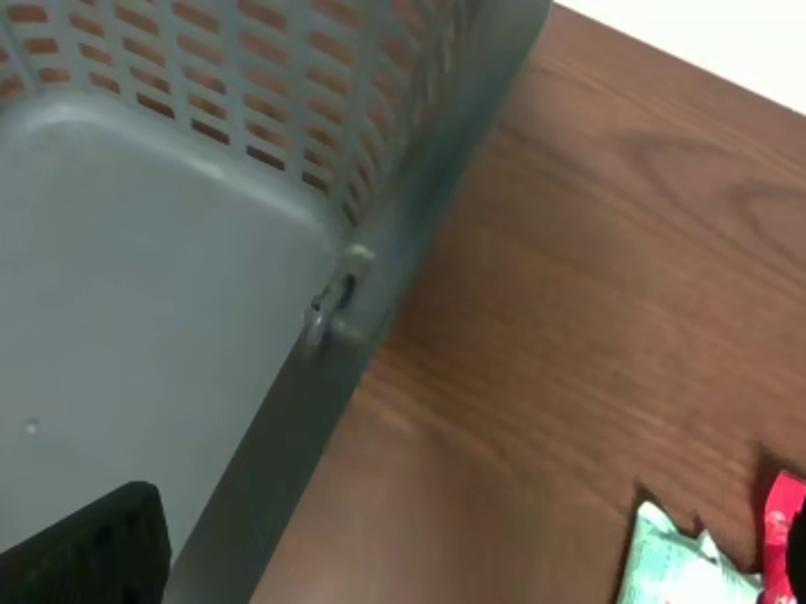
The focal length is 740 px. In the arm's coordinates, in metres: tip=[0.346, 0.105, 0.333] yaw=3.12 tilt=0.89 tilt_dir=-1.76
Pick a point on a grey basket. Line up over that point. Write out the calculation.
Grey basket: pixel (128, 71)
Spot straight below the gripper: (338, 572)
Error right in the picture ≈ -0.146 m
Error up in the picture ≈ 0.268 m
Picture right, in the arm's axes = (cos(yaw), sin(yaw)) = (cos(3.12), sin(3.12)) = (-1.000, 0.022)
Picture up, in the arm's axes = (-sin(yaw), cos(yaw)) = (-0.022, -1.000)
Move = error right · picture right + error up · picture up = -0.146 · (-1.000, 0.022) + 0.268 · (-0.022, -1.000) = (0.140, -0.271) m
Target = tip + move = (0.346, 0.105) + (0.140, -0.271) = (0.486, -0.166) m
Distance to move = √(0.140² + (-0.271)²) = 0.305 m
Lined up to begin with (within 0.02 m)? 0.305 ≥ 0.02, so no
